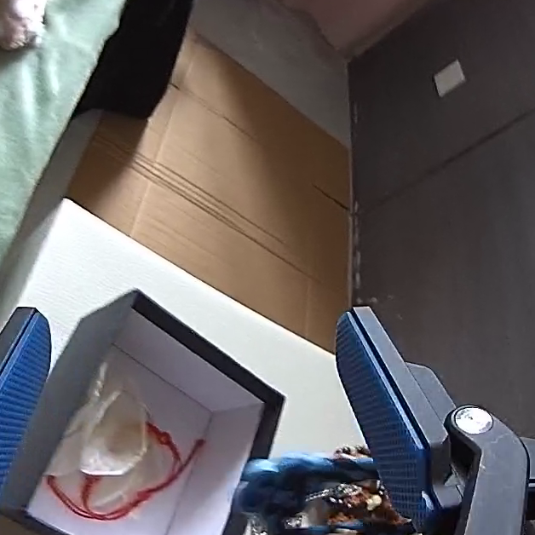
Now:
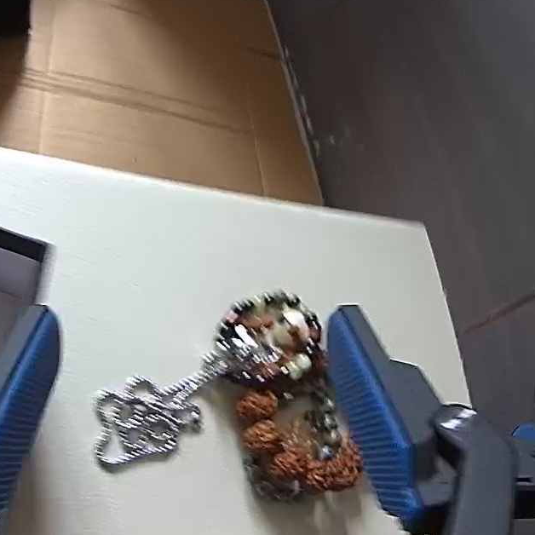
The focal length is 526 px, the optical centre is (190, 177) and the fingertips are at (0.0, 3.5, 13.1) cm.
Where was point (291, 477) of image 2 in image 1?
out of view
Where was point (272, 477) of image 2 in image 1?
out of view
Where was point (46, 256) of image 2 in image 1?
[282, 406]
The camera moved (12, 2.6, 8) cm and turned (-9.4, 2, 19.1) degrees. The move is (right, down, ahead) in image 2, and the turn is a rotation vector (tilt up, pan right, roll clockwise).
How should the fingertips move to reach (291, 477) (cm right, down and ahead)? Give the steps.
Same point in image 1: out of view, so can't triangulate
Depth by eye ≈ 21.8 cm
Right of the camera ≈ 4.8 cm
Down from the camera ≈ 14.3 cm
Offset = (right, down, depth) - fingertips = (4.8, 14.3, 21.8) - (0.0, 3.5, 13.1) = (4.8, 10.8, 8.7) cm
Between the fingers? no
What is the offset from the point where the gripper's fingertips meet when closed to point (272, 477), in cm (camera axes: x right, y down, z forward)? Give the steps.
Same point in image 1: out of view, so can't triangulate
Depth by eye ≈ 22.4 cm
Right of the camera ≈ 4.0 cm
Down from the camera ≈ 14.6 cm
Offset = (right, down, depth) - fingertips = (4.0, 14.6, 22.4) - (0.0, 3.5, 13.1) = (4.0, 11.1, 9.3) cm
Between the fingers? no
